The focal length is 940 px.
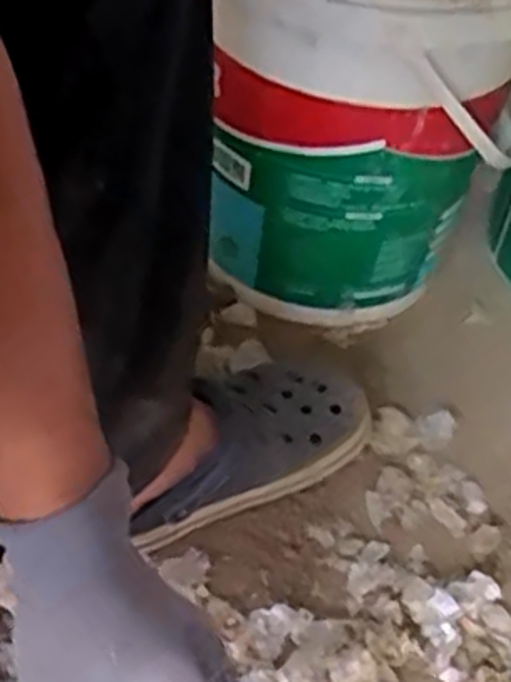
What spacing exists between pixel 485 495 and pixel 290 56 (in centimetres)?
37.0

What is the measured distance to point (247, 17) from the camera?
2.159 ft

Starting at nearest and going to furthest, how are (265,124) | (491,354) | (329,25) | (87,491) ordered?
(87,491), (329,25), (265,124), (491,354)

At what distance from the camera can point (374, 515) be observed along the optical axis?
732mm

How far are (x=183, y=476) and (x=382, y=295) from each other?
290mm

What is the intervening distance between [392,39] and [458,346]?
1.027ft

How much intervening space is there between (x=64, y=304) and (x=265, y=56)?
0.328 metres

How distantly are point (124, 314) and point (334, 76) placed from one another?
0.764 feet

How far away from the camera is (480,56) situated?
26.61 inches

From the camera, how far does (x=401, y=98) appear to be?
26.14 inches

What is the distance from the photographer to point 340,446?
2.339ft

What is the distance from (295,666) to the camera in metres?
0.638

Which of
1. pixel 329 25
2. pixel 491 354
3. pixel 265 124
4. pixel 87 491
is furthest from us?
pixel 491 354

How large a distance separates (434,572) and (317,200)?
12.10 inches

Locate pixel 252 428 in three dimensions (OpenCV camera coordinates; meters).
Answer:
(-0.003, 0.065, 0.693)

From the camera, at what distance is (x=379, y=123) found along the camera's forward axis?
2.276 feet

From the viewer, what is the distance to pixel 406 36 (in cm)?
63.9

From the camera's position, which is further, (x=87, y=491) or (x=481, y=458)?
(x=481, y=458)

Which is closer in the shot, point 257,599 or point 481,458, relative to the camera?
point 257,599

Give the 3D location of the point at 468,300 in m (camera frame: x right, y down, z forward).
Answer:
(0.201, -0.037, 0.892)

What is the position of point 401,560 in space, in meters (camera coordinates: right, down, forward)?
(0.111, 0.167, 0.703)

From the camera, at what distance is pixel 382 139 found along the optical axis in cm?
70.9
